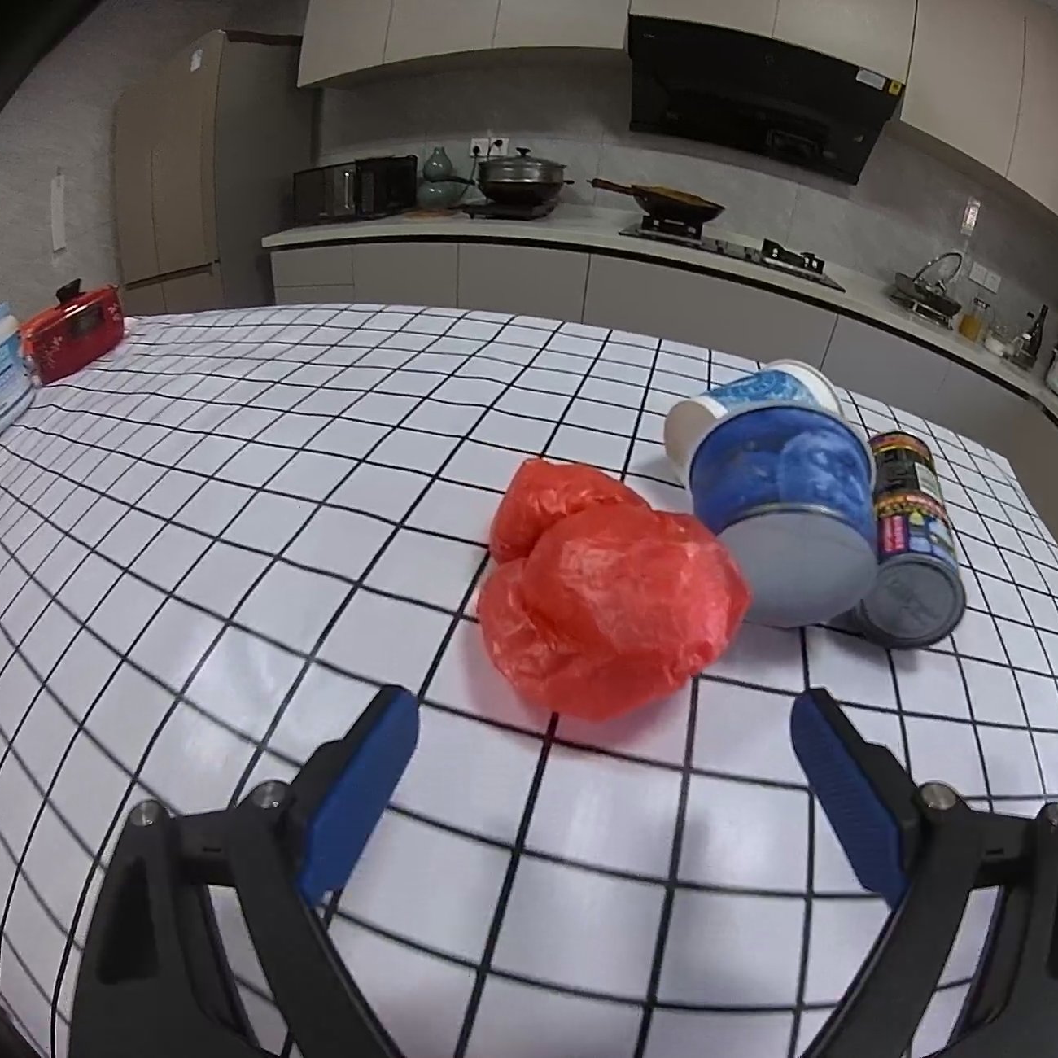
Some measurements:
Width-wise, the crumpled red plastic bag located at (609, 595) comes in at 7.5 centimetres.
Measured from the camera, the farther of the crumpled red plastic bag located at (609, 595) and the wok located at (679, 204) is the wok.
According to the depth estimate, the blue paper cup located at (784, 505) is 14.7 centimetres from the camera.
